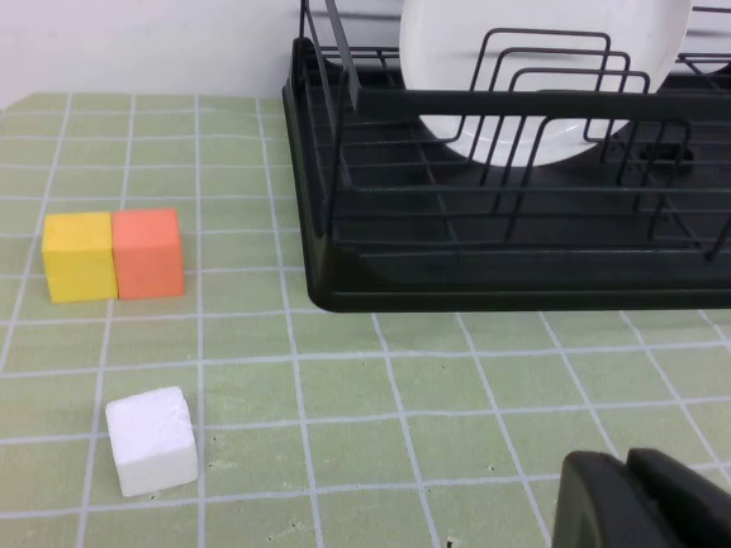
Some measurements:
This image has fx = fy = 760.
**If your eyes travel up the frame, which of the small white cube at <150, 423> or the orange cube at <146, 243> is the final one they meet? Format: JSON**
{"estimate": "the orange cube"}

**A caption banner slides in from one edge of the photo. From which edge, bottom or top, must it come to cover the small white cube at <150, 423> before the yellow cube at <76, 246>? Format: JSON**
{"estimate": "bottom"}

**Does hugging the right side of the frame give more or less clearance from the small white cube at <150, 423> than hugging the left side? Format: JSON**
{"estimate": "more"}

